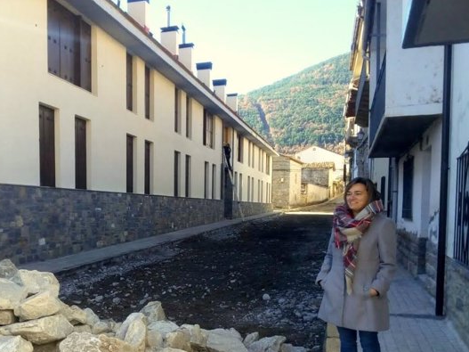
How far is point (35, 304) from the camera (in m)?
3.977
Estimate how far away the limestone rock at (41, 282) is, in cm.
472.3
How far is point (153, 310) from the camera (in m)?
5.961
